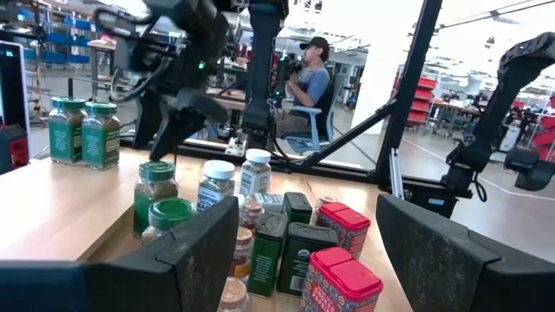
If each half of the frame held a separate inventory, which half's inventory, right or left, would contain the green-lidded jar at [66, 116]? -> left
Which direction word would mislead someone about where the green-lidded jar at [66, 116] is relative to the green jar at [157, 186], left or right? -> right
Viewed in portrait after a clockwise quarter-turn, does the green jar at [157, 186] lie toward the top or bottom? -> top
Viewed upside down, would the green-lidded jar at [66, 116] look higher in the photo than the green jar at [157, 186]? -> no
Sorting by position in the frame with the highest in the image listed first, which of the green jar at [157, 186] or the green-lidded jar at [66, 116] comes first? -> the green-lidded jar
